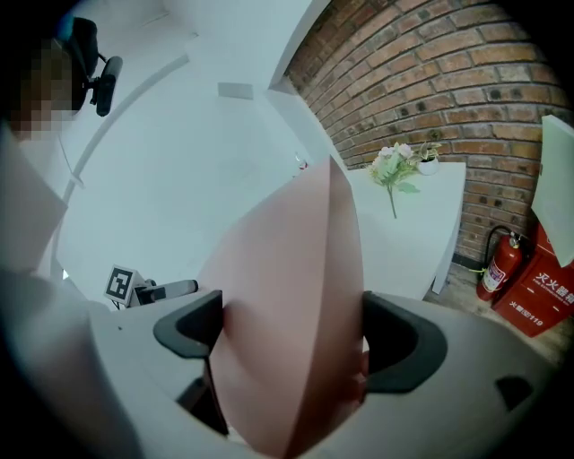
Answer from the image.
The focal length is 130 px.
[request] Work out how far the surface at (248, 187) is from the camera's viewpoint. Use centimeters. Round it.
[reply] ~86 centimeters
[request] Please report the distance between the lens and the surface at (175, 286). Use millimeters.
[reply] ~167 millimeters
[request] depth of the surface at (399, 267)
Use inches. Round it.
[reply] ~8 inches
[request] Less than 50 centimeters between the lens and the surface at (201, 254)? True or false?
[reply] false
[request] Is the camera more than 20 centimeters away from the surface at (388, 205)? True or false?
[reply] true
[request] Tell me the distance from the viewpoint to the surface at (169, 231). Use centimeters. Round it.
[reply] ~73 centimeters
